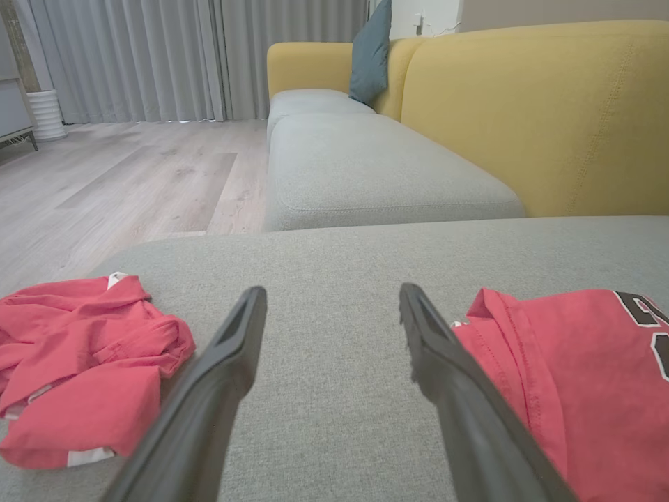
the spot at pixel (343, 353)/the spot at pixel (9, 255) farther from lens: The spot at pixel (9, 255).
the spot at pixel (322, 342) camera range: 296 mm.
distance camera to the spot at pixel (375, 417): 237 mm.
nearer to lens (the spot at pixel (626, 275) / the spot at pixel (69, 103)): The spot at pixel (626, 275).
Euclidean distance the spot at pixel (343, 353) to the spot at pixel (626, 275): 349 mm.
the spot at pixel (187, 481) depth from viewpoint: 54 mm.
